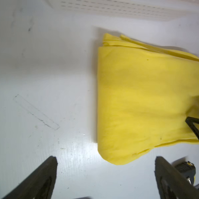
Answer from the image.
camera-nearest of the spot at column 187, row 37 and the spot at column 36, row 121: the spot at column 36, row 121
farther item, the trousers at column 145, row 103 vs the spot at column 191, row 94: the spot at column 191, row 94
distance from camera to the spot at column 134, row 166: 27.8 cm
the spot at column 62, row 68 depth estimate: 21.9 cm
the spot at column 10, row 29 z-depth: 19.4 cm
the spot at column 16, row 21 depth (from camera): 19.6 cm
